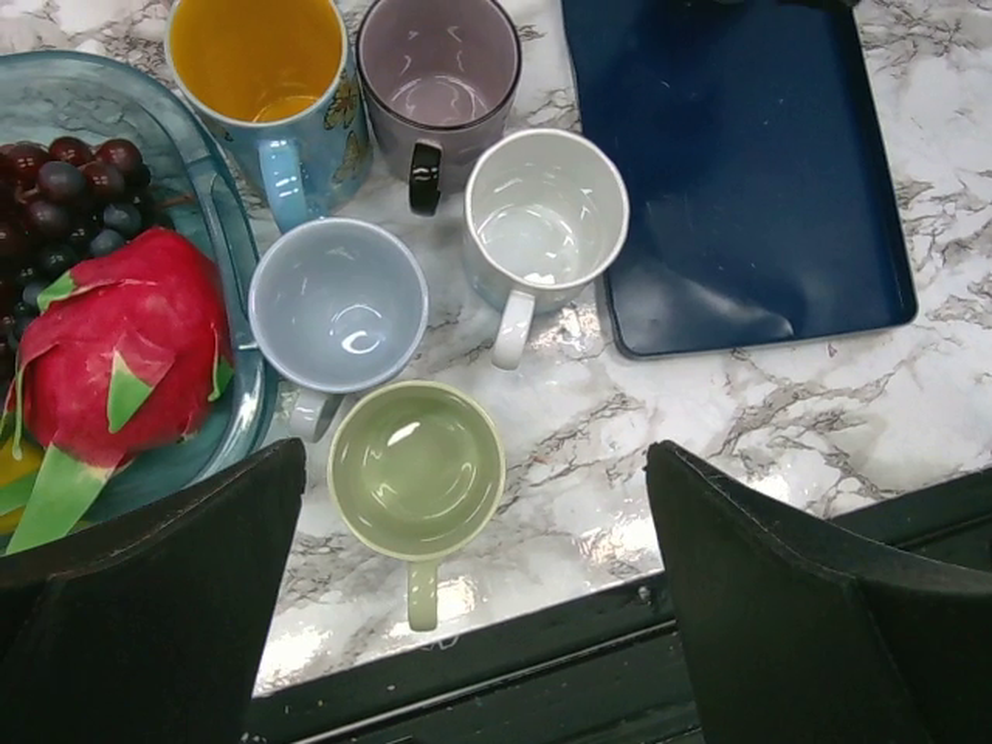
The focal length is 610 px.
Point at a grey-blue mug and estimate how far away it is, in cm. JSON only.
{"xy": [337, 303], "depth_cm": 35.1}
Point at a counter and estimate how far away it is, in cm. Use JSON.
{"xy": [806, 396], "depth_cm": 41.6}
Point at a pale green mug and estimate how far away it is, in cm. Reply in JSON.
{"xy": [416, 465], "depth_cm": 38.1}
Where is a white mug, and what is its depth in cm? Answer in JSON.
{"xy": [546, 211], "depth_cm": 40.5}
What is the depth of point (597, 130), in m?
0.420
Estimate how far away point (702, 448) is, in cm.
40.4
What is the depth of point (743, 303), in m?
0.415
